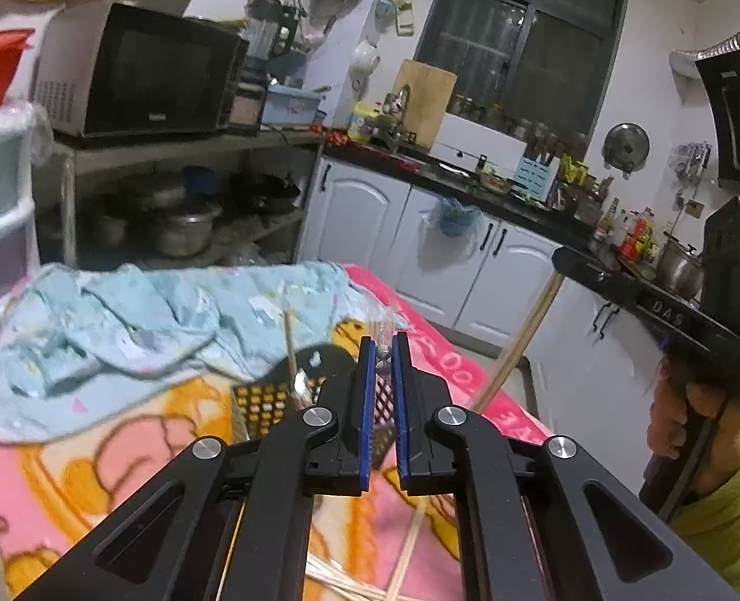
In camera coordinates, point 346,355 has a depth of 37.3 cm.
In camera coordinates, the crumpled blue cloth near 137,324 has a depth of 43.0 cm.
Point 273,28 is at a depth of 80.8 cm.
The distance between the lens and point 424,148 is 185.0 cm.
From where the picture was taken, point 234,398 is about 30.7 cm away.
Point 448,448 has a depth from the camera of 7.6 cm.
